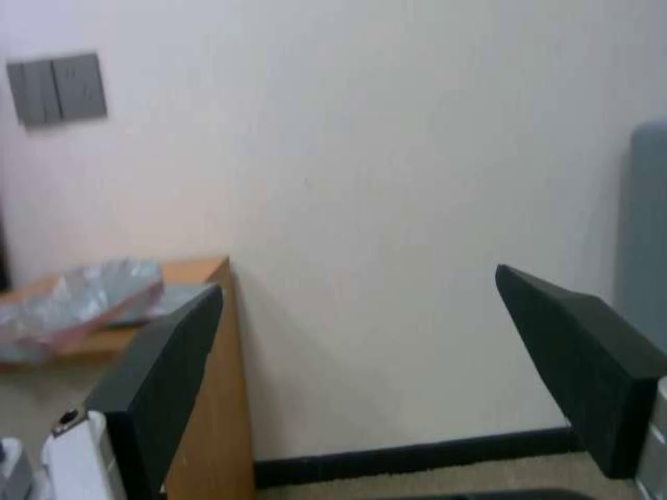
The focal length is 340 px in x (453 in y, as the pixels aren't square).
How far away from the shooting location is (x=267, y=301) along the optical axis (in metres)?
0.760

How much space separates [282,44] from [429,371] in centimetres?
62.6

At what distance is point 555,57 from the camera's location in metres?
0.672

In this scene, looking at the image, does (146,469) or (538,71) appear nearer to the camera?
(146,469)

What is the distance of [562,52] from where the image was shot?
670 millimetres

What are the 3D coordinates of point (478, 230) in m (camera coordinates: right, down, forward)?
(0.311, -0.033, 0.735)

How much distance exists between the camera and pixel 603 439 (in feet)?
0.254

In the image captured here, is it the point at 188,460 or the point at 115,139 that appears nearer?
the point at 188,460

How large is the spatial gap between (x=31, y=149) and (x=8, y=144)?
0.044 metres

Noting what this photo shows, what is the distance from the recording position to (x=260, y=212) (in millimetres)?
725

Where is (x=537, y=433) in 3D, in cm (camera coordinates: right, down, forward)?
(49.5, 33.6, 82.3)

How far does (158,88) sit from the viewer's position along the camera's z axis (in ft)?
2.229

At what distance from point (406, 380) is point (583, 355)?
753 mm

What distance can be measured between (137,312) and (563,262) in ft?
2.706

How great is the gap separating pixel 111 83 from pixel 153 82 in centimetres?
8.4

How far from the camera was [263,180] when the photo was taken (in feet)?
2.342

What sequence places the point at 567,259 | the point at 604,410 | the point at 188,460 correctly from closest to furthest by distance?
the point at 604,410, the point at 188,460, the point at 567,259

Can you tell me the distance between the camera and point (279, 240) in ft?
2.416

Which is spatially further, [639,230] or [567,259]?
[567,259]

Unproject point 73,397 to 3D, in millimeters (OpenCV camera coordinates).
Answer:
(-327, 138, 417)

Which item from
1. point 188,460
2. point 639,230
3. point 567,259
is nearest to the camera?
point 188,460

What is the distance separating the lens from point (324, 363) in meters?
0.788

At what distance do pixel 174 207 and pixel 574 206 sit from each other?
859 mm
